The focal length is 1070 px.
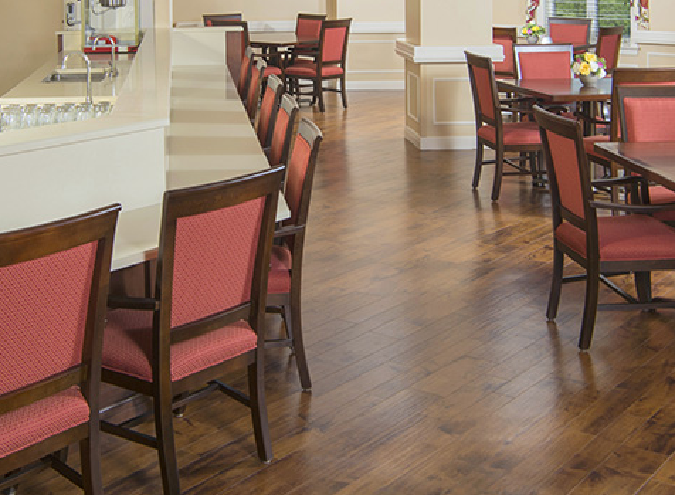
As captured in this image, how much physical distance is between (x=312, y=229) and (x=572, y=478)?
3.32 metres

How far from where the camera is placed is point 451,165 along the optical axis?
27.6ft

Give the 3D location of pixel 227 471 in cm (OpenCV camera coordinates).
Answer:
(-33, 68, 333)

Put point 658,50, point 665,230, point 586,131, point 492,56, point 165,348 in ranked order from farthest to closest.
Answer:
1. point 658,50
2. point 492,56
3. point 586,131
4. point 665,230
5. point 165,348

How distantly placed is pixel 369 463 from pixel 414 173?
486 cm

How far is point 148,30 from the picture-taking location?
10182mm

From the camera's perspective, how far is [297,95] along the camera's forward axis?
11.3m

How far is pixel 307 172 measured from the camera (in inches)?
147

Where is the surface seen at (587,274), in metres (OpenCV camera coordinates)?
(1.00, 0.10, 4.30)

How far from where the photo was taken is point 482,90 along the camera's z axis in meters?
7.14

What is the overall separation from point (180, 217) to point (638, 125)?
3.18m

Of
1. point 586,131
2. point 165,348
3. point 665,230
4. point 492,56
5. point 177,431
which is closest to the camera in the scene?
point 165,348

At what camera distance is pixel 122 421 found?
11.9ft

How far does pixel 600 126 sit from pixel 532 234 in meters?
2.24

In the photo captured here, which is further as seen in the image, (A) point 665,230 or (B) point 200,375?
(A) point 665,230

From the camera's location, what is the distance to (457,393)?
3891 mm

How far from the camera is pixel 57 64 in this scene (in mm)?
7792

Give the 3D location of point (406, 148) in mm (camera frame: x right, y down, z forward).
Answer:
(594, -858, 9223)

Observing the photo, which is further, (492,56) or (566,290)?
(492,56)

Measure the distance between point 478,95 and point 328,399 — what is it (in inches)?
153

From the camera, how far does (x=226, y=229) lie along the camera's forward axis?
9.99 ft

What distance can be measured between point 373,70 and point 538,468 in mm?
10737

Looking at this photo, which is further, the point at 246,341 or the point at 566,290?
the point at 566,290
